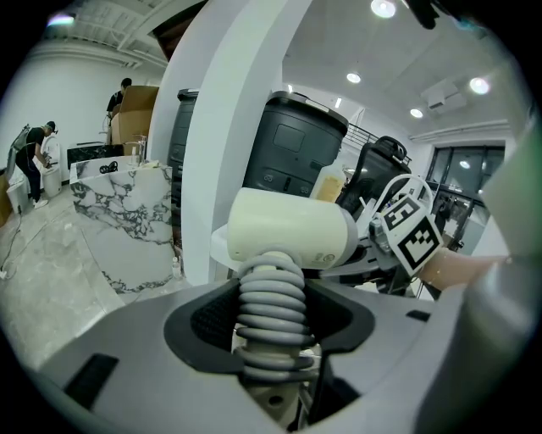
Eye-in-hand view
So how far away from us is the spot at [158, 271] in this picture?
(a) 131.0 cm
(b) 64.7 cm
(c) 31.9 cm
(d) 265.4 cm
b
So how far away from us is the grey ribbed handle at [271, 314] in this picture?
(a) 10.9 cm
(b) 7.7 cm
b
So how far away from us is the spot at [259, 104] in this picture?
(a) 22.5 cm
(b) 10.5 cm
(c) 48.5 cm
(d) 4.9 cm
c
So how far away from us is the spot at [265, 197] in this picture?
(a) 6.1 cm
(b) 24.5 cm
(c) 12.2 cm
c
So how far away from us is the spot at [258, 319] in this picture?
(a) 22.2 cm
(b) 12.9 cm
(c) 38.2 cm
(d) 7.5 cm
d
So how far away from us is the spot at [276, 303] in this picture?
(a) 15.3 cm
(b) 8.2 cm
b
